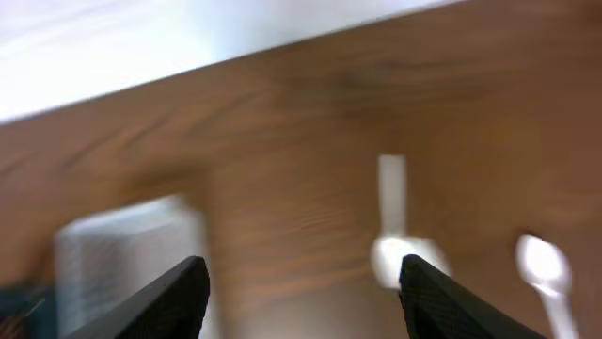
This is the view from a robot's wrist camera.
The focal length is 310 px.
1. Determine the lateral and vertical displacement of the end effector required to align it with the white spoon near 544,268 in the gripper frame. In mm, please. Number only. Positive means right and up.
(295, -190)
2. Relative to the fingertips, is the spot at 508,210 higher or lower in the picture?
higher
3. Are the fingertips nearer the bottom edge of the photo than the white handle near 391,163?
yes
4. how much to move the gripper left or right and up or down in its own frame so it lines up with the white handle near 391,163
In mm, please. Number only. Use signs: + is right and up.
(123, -93)
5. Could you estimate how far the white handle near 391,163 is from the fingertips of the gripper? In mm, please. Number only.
340
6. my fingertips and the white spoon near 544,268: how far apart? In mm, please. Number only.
410
